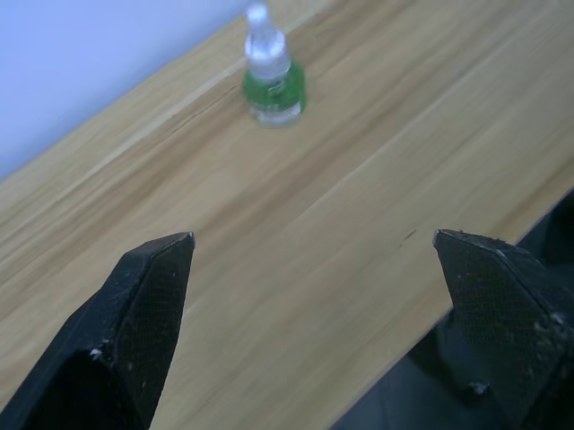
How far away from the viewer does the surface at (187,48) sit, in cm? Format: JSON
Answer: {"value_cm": 32.4}
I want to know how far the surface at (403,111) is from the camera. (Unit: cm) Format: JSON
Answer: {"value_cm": 26.2}
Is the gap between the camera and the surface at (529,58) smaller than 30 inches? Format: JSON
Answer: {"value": true}
